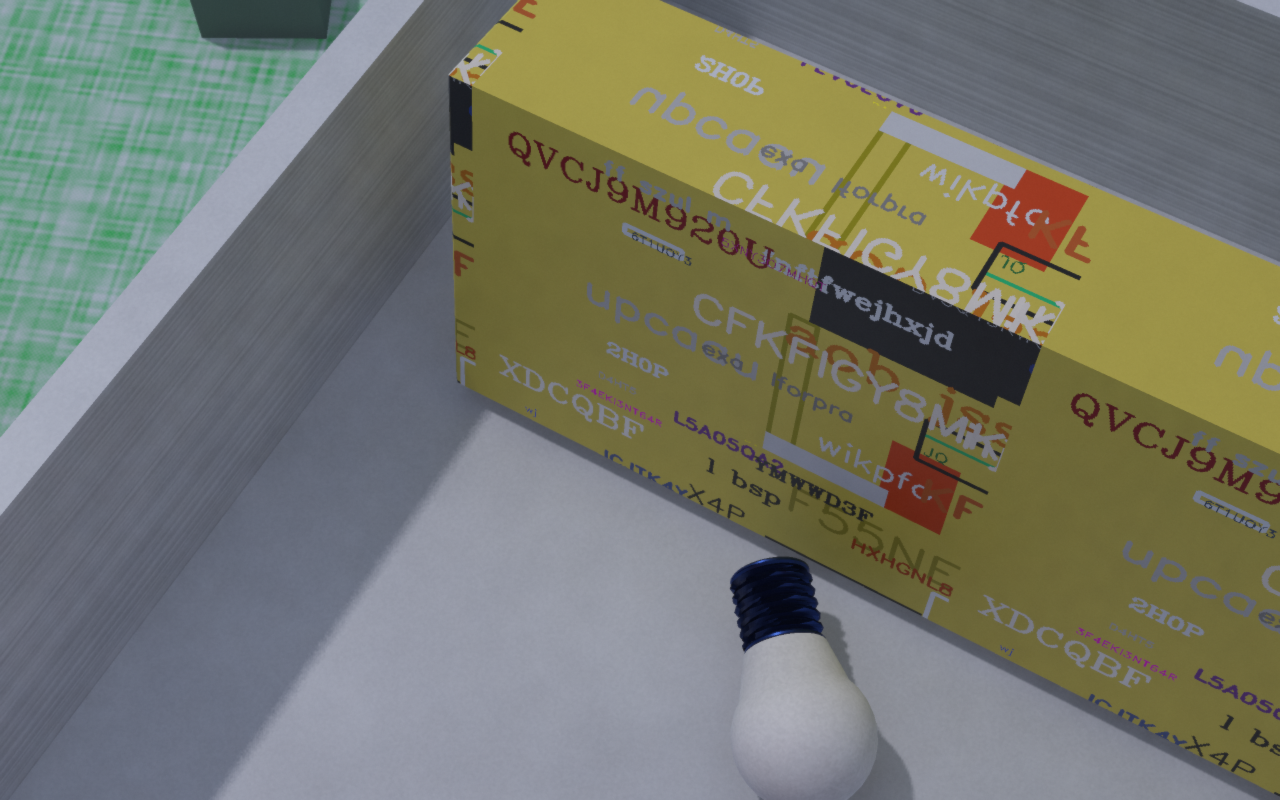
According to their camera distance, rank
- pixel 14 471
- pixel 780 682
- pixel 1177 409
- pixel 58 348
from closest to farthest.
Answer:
pixel 1177 409, pixel 14 471, pixel 780 682, pixel 58 348

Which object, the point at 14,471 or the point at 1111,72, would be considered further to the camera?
the point at 1111,72

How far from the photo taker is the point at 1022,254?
33.0 cm

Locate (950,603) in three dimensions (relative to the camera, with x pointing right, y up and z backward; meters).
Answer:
(0.062, -0.041, -0.384)

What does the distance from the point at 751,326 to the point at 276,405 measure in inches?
4.51

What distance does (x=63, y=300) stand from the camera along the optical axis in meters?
0.443

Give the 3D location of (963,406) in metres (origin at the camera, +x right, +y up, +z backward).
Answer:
(0.057, -0.001, -0.339)

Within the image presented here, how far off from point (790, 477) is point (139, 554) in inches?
5.17

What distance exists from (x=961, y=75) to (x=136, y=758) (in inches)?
9.39

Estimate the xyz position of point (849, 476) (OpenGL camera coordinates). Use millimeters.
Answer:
(41, -15, -371)

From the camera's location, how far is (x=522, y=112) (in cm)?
34.5

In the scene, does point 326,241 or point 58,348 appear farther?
point 58,348

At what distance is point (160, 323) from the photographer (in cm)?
35.1

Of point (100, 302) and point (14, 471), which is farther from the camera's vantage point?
point (100, 302)

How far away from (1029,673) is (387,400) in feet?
0.494

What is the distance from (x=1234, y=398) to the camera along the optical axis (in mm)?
314

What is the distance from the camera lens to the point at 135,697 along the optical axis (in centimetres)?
39.1

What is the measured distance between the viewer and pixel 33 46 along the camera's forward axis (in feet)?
1.578

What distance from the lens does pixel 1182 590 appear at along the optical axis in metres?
0.344

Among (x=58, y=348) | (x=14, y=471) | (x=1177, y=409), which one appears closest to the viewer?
(x=1177, y=409)

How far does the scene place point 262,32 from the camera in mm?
480

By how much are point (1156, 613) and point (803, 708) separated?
0.221 ft

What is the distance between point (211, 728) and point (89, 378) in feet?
0.273
